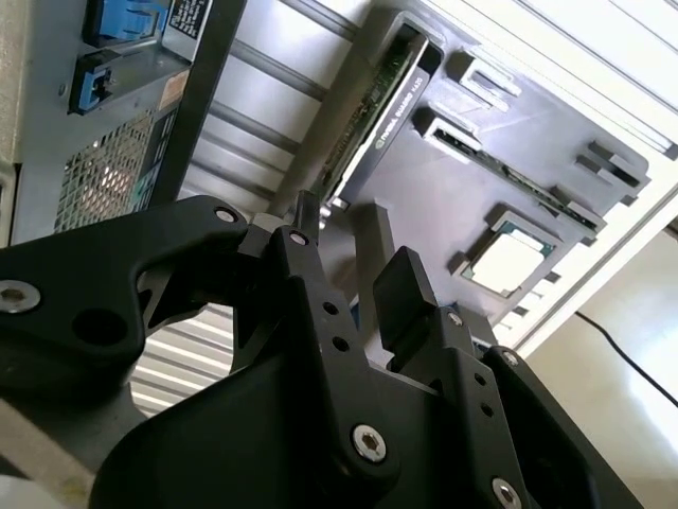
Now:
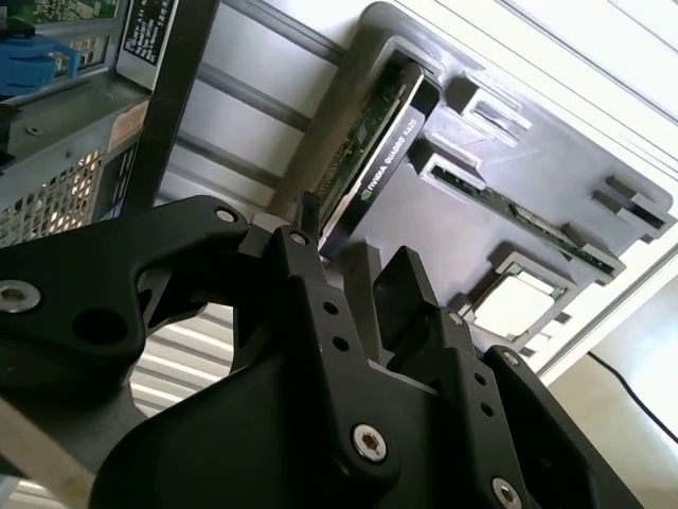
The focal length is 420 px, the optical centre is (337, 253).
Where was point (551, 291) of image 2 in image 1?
[541, 247]
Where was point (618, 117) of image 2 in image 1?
[598, 88]
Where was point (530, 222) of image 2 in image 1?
[520, 181]
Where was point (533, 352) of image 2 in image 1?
[526, 311]
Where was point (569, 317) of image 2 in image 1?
[558, 277]
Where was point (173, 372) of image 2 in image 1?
[196, 331]
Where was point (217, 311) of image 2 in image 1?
hidden
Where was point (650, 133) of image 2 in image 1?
[627, 103]
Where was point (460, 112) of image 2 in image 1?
[458, 81]
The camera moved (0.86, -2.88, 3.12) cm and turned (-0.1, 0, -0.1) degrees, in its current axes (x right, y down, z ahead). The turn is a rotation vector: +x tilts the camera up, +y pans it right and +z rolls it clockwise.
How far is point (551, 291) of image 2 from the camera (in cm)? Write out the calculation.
Same point in image 1: (541, 247)
Lens distortion: small
Without the rotation = (541, 247) rotated by (0.1, 0, 0.1) degrees = (541, 247)
Parallax in y = 247 - 291 = -44 px
Pixels from centre = 247 - 253 = -6 px
Depth = (focal length · move down - pixels from centre · move ahead) / parallax = (420 · (-2.88) - (-6) · 3.12) / (-44) = (-1209.6 - (-18.72)) / (-44) = -1190.88 / (-44) = 27.1 cm
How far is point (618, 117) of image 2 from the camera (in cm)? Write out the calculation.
Same point in image 1: (598, 88)
Lens distortion: small
Without the rotation = (598, 88) rotated by (0.1, 0, 0.1) degrees = (598, 88)
Parallax in y = 88 - 117 = -29 px
Pixels from centre = 88 - 253 = -165 px
Depth = (focal length · move down - pixels from centre · move ahead) / parallax = (420 · (-2.88) - (-165) · 3.12) / (-29) = (-1209.6 - (-514.8)) / (-29) = -694.8 / (-29) = 24.0 cm
